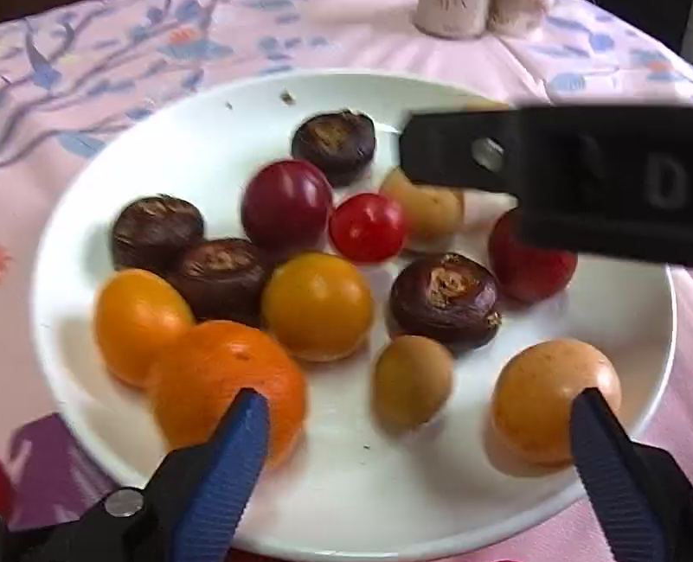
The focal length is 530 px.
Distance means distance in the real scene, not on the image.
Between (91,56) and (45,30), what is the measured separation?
11.5cm

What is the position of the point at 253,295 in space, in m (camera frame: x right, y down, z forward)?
(-0.033, 0.005, 0.189)

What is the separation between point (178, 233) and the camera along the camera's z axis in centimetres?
20.6

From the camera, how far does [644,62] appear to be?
15.64 inches

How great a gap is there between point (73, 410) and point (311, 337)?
80 millimetres

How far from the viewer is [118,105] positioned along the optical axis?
1.115ft

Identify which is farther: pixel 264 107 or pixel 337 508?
pixel 264 107

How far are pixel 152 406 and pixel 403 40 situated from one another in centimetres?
38.4

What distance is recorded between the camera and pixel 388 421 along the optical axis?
175mm

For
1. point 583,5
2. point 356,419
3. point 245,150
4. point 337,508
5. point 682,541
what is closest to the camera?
point 682,541

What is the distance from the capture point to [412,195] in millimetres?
211

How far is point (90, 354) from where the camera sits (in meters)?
0.173

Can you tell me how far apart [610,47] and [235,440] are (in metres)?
0.486

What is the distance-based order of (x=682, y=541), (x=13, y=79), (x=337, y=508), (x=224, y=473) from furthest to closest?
1. (x=13, y=79)
2. (x=337, y=508)
3. (x=224, y=473)
4. (x=682, y=541)

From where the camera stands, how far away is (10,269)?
8.95 inches

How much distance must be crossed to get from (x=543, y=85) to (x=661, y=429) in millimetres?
288

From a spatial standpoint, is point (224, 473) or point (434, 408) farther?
point (434, 408)

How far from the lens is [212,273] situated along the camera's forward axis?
0.190 meters

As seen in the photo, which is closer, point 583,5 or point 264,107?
point 264,107

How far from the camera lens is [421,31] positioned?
0.441 meters

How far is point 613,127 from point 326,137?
20.8cm

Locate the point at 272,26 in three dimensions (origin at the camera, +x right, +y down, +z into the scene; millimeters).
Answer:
(-70, -223, 431)

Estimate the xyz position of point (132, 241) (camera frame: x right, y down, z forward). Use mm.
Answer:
(-85, -15, 200)
